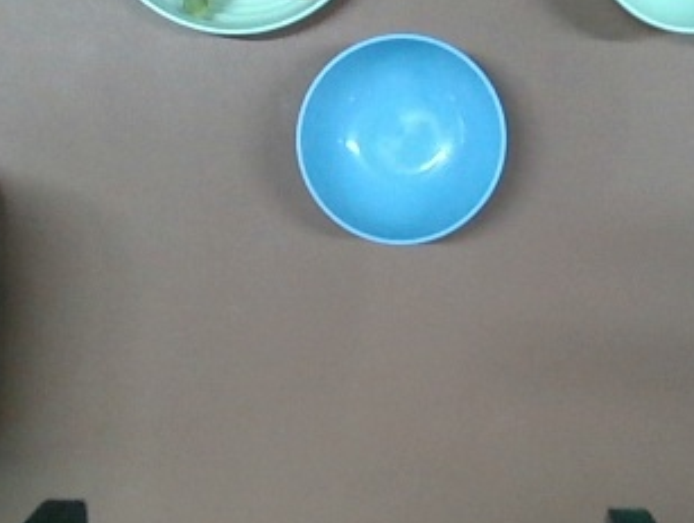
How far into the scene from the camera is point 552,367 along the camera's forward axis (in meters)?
0.637

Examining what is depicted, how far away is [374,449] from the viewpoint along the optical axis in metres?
0.662

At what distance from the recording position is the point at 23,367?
26.61 inches

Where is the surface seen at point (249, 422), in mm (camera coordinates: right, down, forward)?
(-72, 120, 667)

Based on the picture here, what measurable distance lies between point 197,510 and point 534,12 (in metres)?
0.445

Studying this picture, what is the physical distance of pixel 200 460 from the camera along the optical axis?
2.220 ft

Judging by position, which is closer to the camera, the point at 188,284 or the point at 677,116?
the point at 677,116

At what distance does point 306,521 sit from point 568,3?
426 millimetres

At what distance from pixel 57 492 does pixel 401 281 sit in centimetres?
31.2

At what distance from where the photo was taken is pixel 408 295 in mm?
638

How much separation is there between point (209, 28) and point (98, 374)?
271 mm

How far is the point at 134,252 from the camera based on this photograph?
0.651 meters

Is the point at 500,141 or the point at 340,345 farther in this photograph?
the point at 340,345

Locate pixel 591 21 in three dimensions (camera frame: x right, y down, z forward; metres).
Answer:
(0.168, -0.165, 0.587)

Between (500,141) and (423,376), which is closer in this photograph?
(500,141)

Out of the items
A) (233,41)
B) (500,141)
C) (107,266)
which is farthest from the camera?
(107,266)

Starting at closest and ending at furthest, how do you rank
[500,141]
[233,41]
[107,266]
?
1. [500,141]
2. [233,41]
3. [107,266]

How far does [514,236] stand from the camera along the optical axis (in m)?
0.622

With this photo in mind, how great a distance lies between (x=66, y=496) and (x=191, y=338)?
0.162 m

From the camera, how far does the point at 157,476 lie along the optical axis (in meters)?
0.682

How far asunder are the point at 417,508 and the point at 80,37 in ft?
1.385

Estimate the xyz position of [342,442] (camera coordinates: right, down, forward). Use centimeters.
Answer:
(-0.3, 13.5, 66.3)

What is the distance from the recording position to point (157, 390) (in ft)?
2.197
